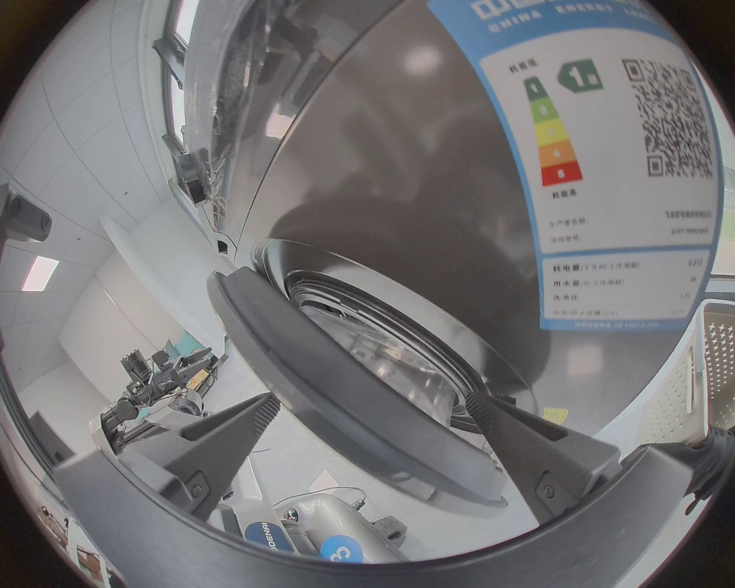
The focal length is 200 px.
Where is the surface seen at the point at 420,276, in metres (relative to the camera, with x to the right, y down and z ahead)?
(0.022, -0.007, 0.083)

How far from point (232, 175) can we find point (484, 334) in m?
0.168

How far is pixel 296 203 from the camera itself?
91mm

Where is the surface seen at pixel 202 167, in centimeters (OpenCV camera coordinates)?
(-12.9, -9.8, 11.0)

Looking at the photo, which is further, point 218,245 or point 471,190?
point 218,245

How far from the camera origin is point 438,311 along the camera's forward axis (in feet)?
0.314

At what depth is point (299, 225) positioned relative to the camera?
10.5cm

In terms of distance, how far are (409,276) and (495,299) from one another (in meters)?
0.037

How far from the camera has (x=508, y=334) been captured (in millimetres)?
76

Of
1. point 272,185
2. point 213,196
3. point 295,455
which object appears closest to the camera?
point 272,185

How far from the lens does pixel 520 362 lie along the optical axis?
0.280ft

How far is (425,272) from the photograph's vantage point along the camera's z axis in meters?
0.079

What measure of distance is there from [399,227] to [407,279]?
0.094ft

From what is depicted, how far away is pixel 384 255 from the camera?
0.085 m

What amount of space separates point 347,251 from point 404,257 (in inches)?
1.29

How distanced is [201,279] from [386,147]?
12.229 ft

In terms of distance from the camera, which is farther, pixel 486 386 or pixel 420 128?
pixel 486 386

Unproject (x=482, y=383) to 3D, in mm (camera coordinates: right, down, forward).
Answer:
(98, 77, 147)

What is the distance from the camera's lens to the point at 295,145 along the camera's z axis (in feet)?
0.204

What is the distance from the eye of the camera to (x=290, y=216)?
10.2cm

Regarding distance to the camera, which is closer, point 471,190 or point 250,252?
point 471,190

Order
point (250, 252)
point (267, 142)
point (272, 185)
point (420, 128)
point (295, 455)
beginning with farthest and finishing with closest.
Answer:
point (295, 455)
point (250, 252)
point (272, 185)
point (267, 142)
point (420, 128)

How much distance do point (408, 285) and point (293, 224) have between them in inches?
2.90
